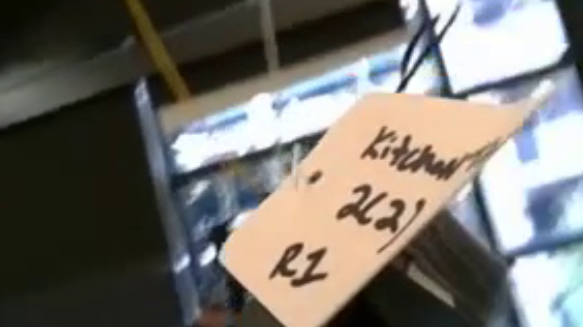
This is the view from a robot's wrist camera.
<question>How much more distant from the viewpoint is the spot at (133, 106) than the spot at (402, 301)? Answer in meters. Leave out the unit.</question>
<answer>3.40</answer>
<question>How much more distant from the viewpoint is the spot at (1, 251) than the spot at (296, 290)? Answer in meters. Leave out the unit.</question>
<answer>3.50</answer>
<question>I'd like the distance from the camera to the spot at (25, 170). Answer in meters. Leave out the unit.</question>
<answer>3.57</answer>
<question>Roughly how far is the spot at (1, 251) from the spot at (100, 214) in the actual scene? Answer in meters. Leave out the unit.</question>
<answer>0.61</answer>
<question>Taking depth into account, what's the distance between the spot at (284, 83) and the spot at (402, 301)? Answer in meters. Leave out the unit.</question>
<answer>3.27</answer>
